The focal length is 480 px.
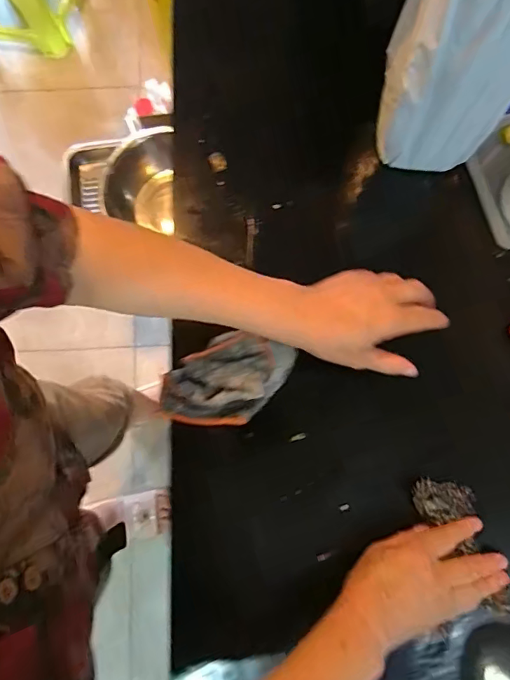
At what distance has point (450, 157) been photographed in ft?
1.69

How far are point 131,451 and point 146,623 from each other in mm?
387

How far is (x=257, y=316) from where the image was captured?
407mm

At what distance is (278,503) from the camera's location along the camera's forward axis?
0.52 meters

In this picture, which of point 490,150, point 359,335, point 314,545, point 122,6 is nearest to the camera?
point 359,335

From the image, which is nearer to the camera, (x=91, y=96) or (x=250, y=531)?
(x=250, y=531)

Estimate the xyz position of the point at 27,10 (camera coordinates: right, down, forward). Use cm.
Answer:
(-63.5, -93.0, 126.4)

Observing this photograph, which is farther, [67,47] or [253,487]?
[67,47]

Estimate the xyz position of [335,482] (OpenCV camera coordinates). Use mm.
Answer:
(84, 143, 522)

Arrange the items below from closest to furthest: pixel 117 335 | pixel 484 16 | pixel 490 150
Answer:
pixel 484 16
pixel 490 150
pixel 117 335

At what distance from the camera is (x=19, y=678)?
0.27 metres

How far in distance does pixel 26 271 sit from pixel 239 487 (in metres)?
0.33

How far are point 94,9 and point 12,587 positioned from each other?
1.75 metres

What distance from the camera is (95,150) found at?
3.330 ft

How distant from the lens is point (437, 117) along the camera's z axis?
17.38 inches

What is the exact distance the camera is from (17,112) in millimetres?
1431

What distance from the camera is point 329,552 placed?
0.51 metres

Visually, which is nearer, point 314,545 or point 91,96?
point 314,545

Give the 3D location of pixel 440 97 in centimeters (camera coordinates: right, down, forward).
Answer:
(16.7, -21.9, 40.9)

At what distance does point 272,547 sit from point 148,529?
720 millimetres

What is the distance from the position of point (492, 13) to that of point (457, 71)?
0.188ft

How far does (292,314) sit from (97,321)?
3.129 feet

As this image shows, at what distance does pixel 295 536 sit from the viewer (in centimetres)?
51.5
